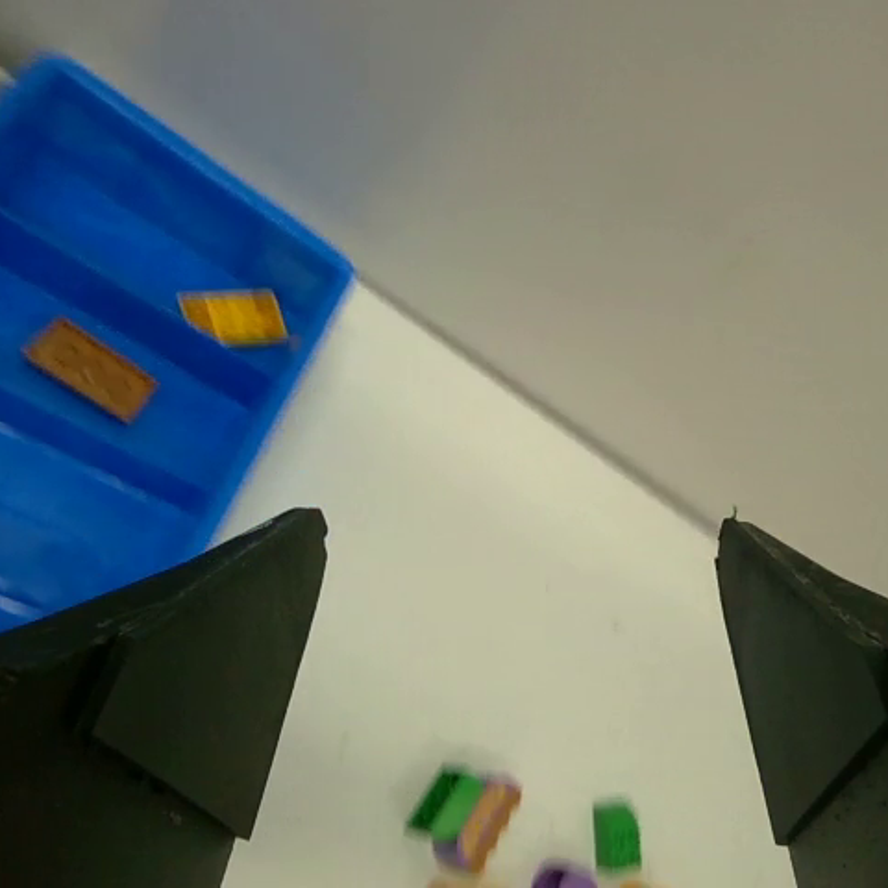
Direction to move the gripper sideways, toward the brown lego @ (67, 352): left.
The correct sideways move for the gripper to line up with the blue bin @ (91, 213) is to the left.
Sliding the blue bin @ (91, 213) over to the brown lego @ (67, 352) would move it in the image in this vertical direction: down.
